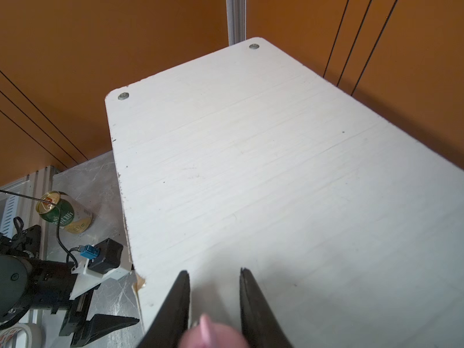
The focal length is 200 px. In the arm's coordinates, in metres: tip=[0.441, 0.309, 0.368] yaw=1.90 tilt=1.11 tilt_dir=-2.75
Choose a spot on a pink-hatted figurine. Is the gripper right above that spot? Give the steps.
Pink-hatted figurine: at (207, 329)
Where the gripper would land: (217, 283)
Offset right in the image ≈ 0.001 m
Offset up in the image ≈ -0.017 m
Image right, in the arm's axes = (cos(yaw), sin(yaw)) = (cos(1.90), sin(1.90)) = (-0.323, 0.946)
Image up, in the arm's axes = (-sin(yaw), cos(yaw)) = (-0.946, -0.323)
Move = offset right * image right + offset up * image up = 0.001 * (-0.323, 0.946) + (-0.017) * (-0.946, -0.323) = (0.016, 0.006) m
New position = tip + move = (0.441, 0.309) + (0.016, 0.006) = (0.457, 0.315) m
Length of the move = sqrt(0.016^2 + 0.006^2) = 0.017 m
Lined up (within 0.02 m)? 0.017 < 0.02, so yes
